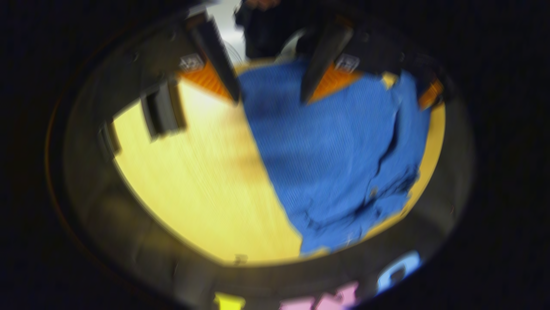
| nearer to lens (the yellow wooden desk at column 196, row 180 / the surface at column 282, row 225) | The yellow wooden desk at column 196, row 180 |
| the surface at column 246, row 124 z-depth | 6.4 inches |
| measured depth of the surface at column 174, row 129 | 5.5 inches |
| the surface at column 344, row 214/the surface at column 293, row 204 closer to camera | The surface at column 293, row 204 |
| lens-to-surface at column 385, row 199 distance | 9.1 inches |
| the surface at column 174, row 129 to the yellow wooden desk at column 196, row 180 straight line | 3.9 inches |
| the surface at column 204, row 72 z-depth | 3.2 inches |
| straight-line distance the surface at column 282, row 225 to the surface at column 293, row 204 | 3.9 inches |
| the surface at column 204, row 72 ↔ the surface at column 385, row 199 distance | 16.3 inches |
